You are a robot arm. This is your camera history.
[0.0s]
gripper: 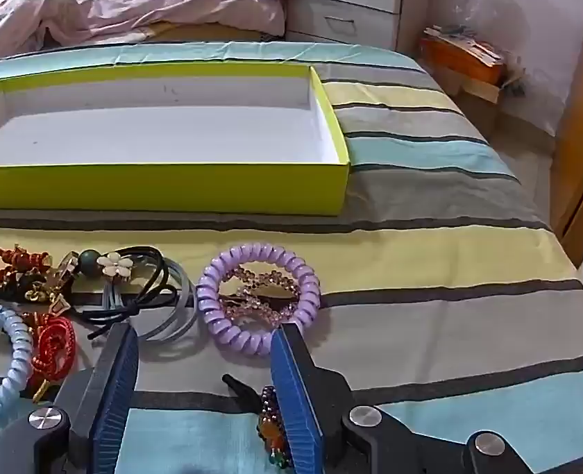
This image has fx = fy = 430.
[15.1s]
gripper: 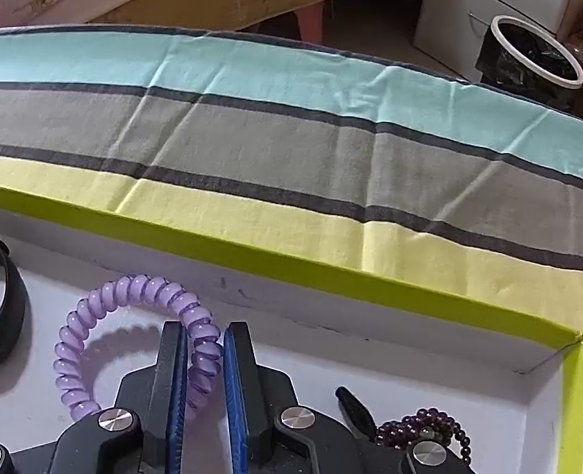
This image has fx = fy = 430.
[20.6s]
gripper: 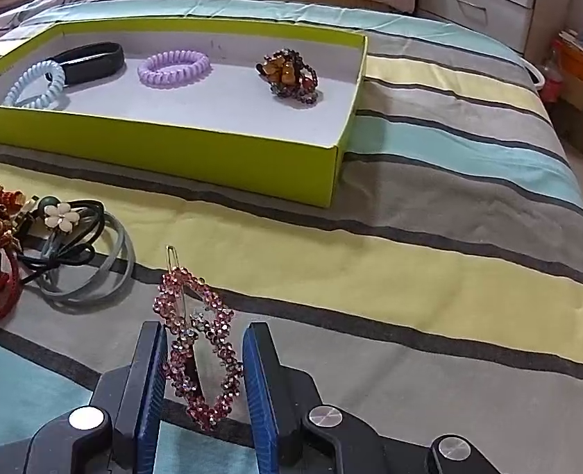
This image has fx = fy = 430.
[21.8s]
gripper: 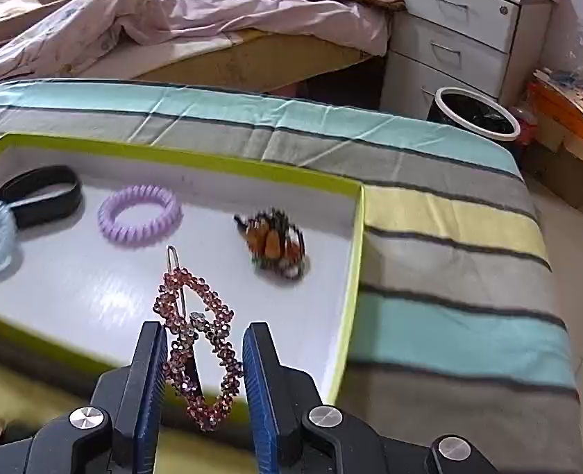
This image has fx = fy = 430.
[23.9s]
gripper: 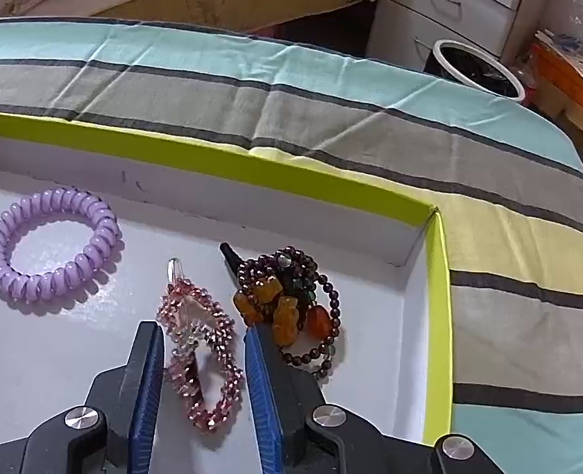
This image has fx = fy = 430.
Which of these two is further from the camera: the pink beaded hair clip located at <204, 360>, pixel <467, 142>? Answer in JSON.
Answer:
{"value": "pixel <467, 142>"}
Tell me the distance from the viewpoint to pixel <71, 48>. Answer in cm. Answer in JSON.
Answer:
{"value_cm": 23.7}
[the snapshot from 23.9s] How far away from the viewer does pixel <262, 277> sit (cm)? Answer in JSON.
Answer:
{"value_cm": 12.9}
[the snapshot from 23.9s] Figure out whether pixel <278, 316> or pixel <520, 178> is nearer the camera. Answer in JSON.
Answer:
{"value": "pixel <278, 316>"}
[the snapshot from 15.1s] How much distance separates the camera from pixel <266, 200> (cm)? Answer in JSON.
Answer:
{"value_cm": 17.1}
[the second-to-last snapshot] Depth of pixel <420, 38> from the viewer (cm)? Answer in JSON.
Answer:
{"value_cm": 113.3}
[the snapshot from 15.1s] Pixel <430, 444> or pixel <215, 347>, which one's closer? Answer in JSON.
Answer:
{"value": "pixel <430, 444>"}
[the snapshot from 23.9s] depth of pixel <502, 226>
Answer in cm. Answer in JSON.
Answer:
{"value_cm": 19.6}
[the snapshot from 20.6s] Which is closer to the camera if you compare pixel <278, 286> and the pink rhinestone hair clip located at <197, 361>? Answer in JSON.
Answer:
{"value": "pink rhinestone hair clip located at <197, 361>"}
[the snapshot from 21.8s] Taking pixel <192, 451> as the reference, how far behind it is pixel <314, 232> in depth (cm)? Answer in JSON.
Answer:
{"value_cm": 10.3}
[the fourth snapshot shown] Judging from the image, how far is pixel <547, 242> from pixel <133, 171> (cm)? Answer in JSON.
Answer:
{"value_cm": 119.3}
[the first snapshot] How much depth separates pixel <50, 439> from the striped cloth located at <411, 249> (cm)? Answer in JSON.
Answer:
{"value_cm": 16.4}
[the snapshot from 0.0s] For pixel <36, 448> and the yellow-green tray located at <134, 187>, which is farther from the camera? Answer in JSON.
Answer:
{"value": "yellow-green tray located at <134, 187>"}
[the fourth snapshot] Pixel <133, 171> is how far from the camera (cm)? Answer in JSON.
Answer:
{"value_cm": 28.6}
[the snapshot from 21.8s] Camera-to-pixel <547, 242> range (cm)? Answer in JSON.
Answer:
{"value_cm": 109.4}
